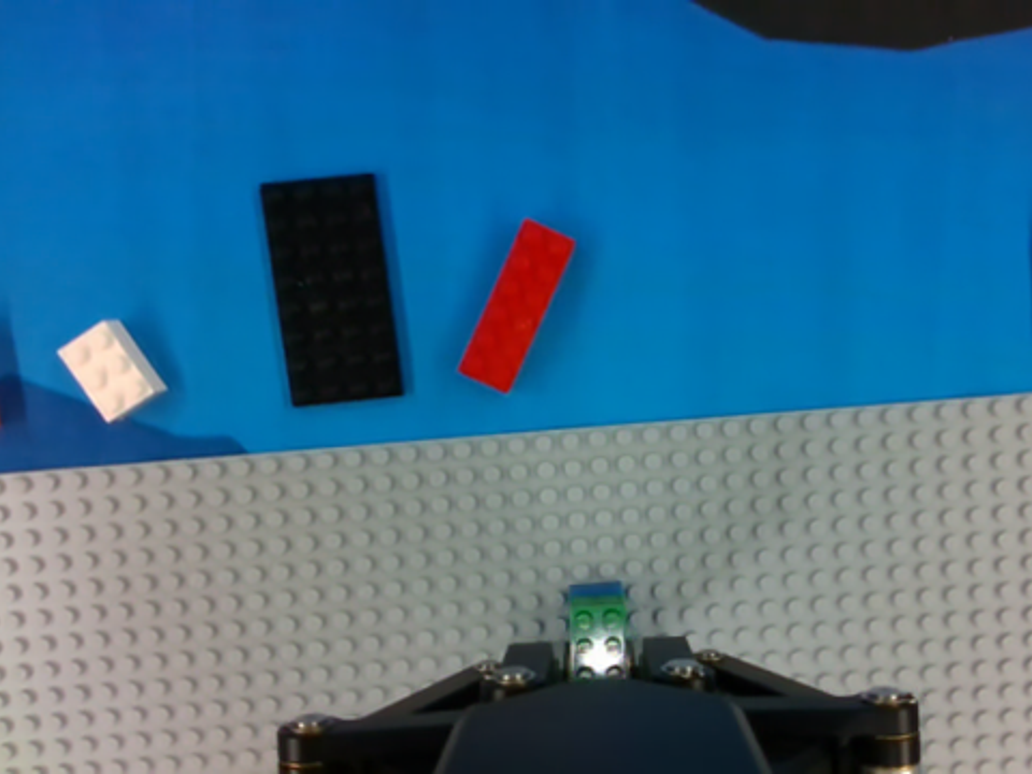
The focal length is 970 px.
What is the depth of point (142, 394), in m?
0.27
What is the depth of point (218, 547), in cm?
28.3
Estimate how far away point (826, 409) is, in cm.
28.8
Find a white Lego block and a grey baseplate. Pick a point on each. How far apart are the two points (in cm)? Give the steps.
White Lego block: at (106, 362), depth ≈ 27.0 cm
Grey baseplate: at (166, 603), depth ≈ 28.4 cm
Offset in the image plane ≈ 7.0 cm
Depth offset = 28.4 - 27.0 = 1.4 cm
Distance = √(offset in the image plane² + depth offset²) = √(7.0² + 1.4²) = 7.1 cm
